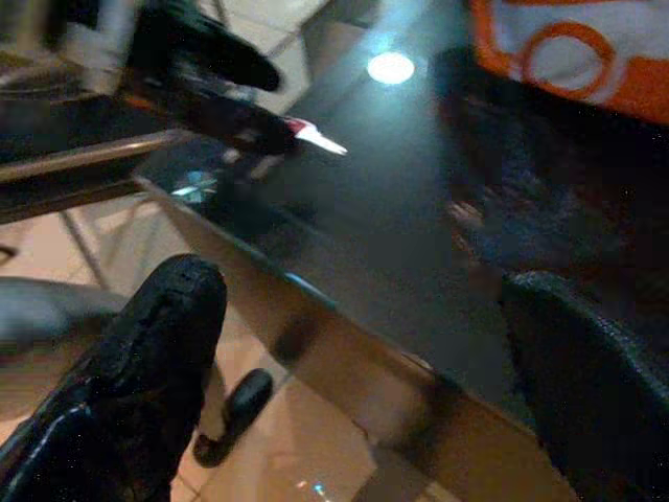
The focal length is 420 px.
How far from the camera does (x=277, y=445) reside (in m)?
0.76

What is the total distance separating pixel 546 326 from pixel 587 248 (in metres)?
0.20

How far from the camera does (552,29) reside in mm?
265

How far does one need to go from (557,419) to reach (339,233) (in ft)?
0.67

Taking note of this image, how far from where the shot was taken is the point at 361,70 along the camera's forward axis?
1.173 ft

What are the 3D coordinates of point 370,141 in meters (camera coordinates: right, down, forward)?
(0.029, -0.078, 0.312)

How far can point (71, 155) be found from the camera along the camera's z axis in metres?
0.56

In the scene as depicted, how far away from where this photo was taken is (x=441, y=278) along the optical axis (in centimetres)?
25.0

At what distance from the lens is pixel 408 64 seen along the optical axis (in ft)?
1.16

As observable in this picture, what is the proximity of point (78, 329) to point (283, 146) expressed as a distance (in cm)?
22.1

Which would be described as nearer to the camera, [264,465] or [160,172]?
[160,172]

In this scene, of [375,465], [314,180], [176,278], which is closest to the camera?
[176,278]

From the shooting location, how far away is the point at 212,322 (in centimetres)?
9.0

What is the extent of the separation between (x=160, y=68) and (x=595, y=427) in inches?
8.84

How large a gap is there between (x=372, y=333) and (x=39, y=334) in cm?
24.0

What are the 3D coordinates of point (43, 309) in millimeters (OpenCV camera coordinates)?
(-215, 47, 313)

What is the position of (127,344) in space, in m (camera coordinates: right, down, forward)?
(-0.032, 0.015, 0.066)

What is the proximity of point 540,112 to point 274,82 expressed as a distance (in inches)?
7.77

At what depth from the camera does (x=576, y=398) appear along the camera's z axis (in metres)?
0.07

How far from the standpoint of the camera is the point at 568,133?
0.29 meters

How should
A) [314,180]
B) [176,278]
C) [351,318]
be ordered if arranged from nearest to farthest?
[176,278] → [351,318] → [314,180]

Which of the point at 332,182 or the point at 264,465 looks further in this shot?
the point at 264,465
